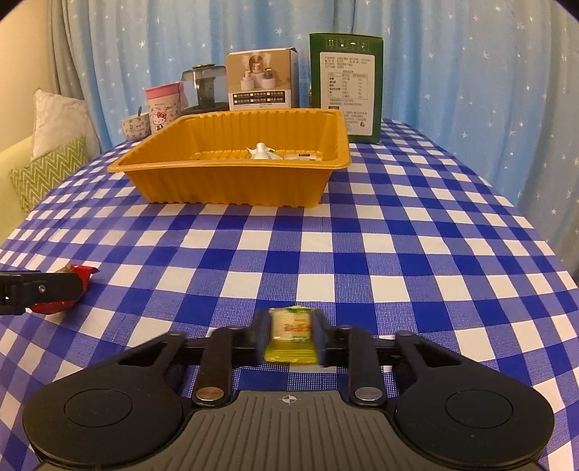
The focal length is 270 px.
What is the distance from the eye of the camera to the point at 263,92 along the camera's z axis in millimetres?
479

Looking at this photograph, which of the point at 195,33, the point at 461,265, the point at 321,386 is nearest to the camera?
the point at 321,386

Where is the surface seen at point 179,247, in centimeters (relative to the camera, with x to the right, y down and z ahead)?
(-10.2, -0.3, 24.0)

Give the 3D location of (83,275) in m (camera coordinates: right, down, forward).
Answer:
(-0.181, 0.021, 0.189)

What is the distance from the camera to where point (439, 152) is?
0.428 m

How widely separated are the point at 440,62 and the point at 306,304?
76.7cm

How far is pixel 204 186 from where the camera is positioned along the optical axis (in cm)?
27.5

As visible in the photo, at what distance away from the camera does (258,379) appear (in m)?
0.143

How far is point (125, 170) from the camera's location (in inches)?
9.84

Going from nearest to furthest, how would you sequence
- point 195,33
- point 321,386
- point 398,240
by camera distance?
point 321,386 < point 398,240 < point 195,33

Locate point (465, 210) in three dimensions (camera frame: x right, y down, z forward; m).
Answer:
(0.215, -0.049, 0.277)

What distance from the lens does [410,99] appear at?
0.636 metres

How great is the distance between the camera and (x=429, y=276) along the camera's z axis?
0.652ft

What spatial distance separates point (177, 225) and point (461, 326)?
0.277 m

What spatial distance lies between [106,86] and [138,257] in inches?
48.77

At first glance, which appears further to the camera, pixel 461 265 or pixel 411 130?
pixel 411 130

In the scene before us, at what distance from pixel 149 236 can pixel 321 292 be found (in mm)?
185

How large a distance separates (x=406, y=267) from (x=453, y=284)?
43 mm

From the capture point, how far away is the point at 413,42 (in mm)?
524

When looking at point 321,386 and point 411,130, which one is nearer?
point 321,386

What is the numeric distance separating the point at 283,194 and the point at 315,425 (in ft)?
0.801

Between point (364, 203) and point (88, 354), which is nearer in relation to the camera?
point (88, 354)

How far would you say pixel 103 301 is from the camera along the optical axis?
7.43 inches
